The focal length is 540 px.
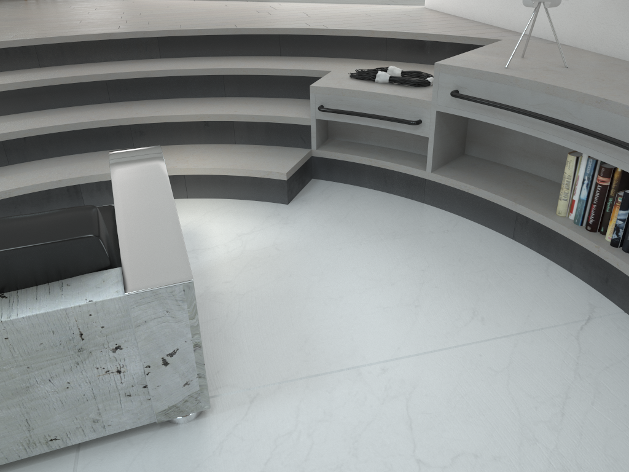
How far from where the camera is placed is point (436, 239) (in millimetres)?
2412

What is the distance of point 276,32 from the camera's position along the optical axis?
3417 millimetres

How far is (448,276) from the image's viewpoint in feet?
7.08

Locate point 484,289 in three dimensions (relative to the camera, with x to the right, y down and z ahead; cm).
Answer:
(65, 27, 207)

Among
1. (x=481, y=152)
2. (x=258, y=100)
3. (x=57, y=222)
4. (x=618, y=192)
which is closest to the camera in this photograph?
(x=57, y=222)

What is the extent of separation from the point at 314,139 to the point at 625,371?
5.96 feet

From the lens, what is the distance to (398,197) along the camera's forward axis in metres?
2.80

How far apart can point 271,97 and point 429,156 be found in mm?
1118

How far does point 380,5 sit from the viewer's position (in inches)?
169

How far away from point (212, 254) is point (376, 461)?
1.21 metres

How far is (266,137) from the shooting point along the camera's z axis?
3010 mm

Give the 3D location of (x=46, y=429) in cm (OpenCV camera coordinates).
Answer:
(-67, 52, 136)

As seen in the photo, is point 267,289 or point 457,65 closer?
point 267,289

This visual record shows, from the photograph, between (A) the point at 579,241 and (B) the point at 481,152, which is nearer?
(A) the point at 579,241

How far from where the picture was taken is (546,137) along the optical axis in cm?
211

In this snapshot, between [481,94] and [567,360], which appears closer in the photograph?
[567,360]

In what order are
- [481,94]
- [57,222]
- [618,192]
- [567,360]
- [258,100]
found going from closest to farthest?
1. [57,222]
2. [567,360]
3. [618,192]
4. [481,94]
5. [258,100]

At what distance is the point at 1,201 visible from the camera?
258 centimetres

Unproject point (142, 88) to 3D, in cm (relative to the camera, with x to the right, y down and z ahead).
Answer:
(-102, -78, 324)

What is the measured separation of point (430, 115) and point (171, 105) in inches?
60.1

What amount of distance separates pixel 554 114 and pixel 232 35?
7.05ft

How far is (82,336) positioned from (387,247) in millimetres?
1424

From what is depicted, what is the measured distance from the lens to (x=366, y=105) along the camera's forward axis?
2710 millimetres
